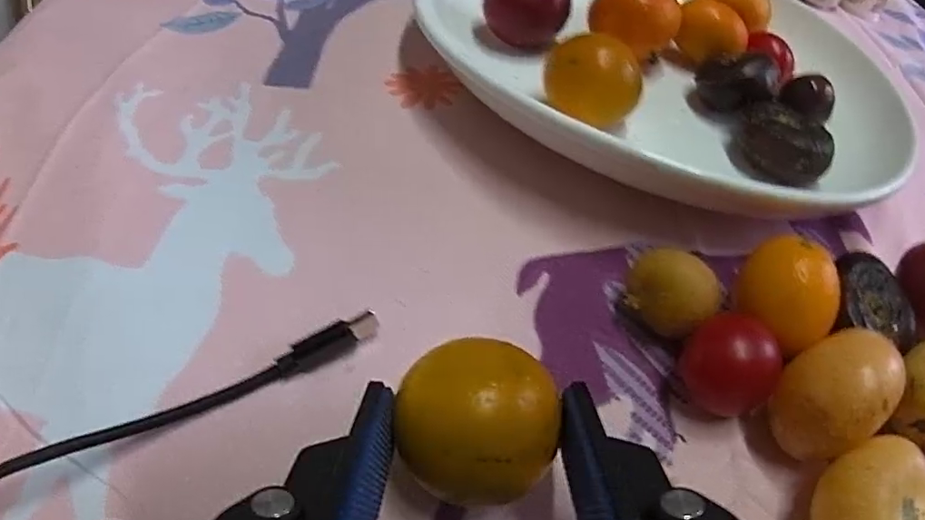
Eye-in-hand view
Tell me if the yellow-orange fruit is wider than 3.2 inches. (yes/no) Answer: no
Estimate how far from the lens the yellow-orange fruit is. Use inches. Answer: The camera is 4 inches from the yellow-orange fruit.
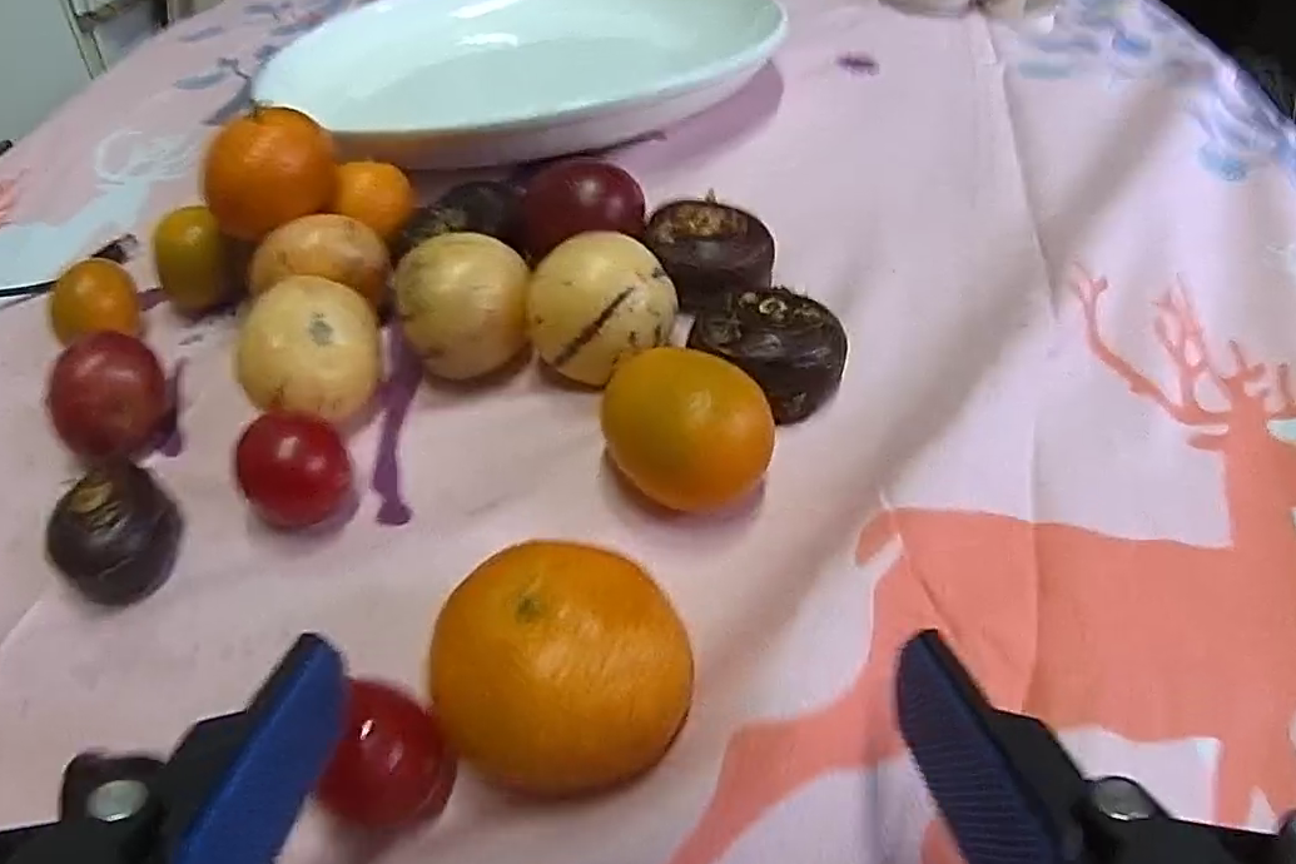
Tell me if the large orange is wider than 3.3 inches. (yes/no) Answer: no
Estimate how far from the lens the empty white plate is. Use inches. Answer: The camera is 14 inches from the empty white plate.
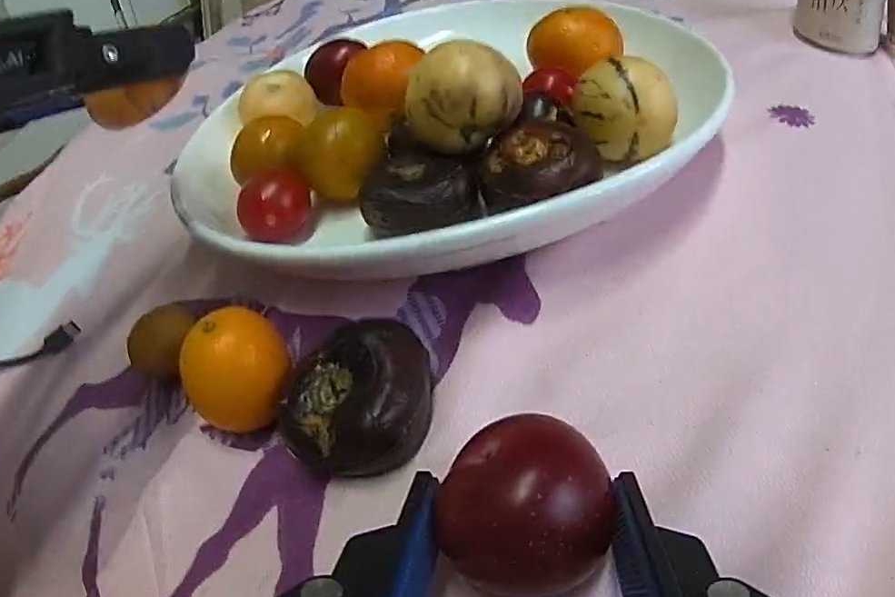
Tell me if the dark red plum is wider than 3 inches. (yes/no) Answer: no
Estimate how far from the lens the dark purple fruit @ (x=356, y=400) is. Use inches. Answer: The camera is 5 inches from the dark purple fruit @ (x=356, y=400).
